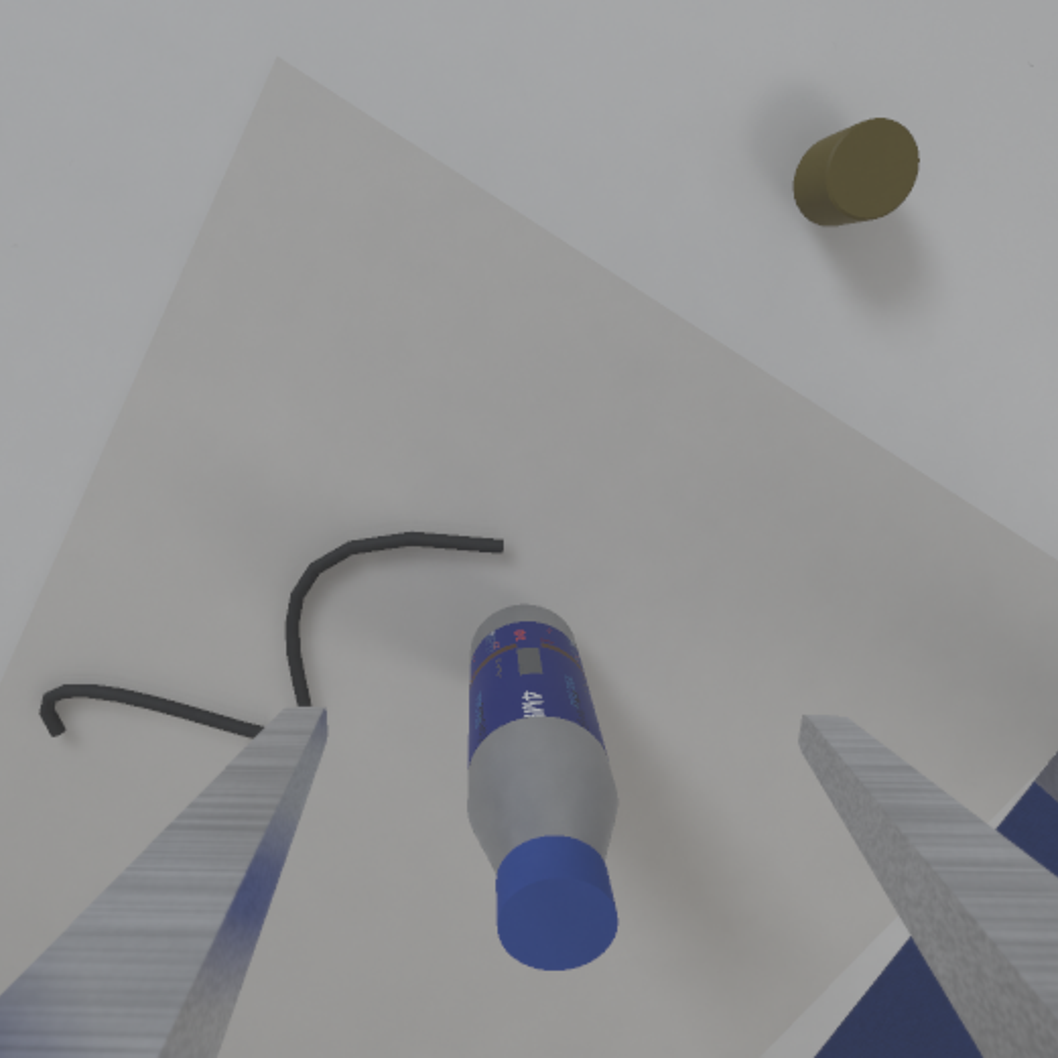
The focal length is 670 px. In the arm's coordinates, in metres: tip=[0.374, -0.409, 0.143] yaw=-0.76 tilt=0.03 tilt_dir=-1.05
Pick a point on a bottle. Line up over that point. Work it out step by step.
Bottle: at (541, 788)
Spot straight below the gripper: (508, 446)
Gap right in the picture ≈ 0.007 m
Gap up in the picture ≈ -0.074 m
Picture right, in the arm's axes = (cos(yaw), sin(yaw)) = (cos(-0.76), sin(-0.76)) = (0.725, -0.689)
Picture up, in the arm's axes = (-sin(yaw), cos(yaw)) = (0.689, 0.725)
Move = gap right · picture right + gap up · picture up = 0.007 · (0.725, -0.689) + (-0.074) · (0.689, 0.725) = (-0.046, -0.058) m
New position = tip + move = (0.374, -0.409) + (-0.046, -0.058) = (0.328, -0.467) m
Distance to move = √((-0.046)² + (-0.058)²) = 0.074 m
Already lined up (within 0.02 m)? 0.074 ≥ 0.02, so no
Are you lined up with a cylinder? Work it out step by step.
Cylinder: at (857, 173)
Spot straight below the gripper: (508, 446)
Gap right in the picture ≈ 0.109 m
Gap up in the picture ≈ 0.096 m
Picture right, in the arm's axes = (cos(yaw), sin(yaw)) = (cos(-0.76), sin(-0.76)) = (0.725, -0.689)
Picture up, in the arm's axes = (-sin(yaw), cos(yaw)) = (0.689, 0.725)
Move = gap right · picture right + gap up · picture up = 0.109 · (0.725, -0.689) + 0.096 · (0.689, 0.725) = (0.145, -0.006) m
New position = tip + move = (0.374, -0.409) + (0.145, -0.006) = (0.519, -0.415) m
Distance to move = √(0.145² + (-0.006)²) = 0.145 m
Lined up (within 0.02 m)? 0.145 ≥ 0.02, so no
